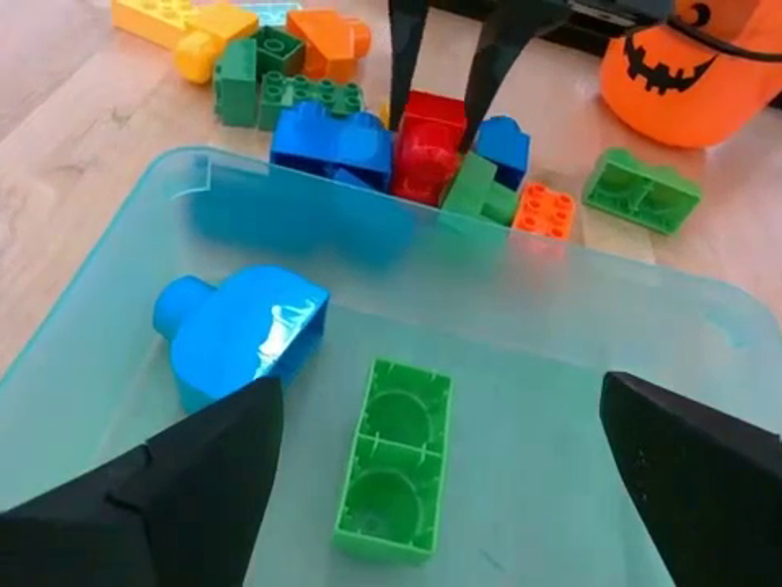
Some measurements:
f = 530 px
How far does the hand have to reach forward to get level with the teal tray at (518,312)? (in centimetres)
The teal tray at (518,312) is 15.8 centimetres ahead.

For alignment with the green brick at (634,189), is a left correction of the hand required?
No.

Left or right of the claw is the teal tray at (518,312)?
It's right for the teal tray at (518,312).

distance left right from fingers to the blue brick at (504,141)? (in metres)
0.057 metres right, roughly.

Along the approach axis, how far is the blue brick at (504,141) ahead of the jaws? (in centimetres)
23.2 centimetres in the pointing direction.

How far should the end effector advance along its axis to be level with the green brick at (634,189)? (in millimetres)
241 millimetres from the fingertips.

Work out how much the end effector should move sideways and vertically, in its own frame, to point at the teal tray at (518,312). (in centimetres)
Move the gripper 5.6 centimetres right and 4.4 centimetres down.

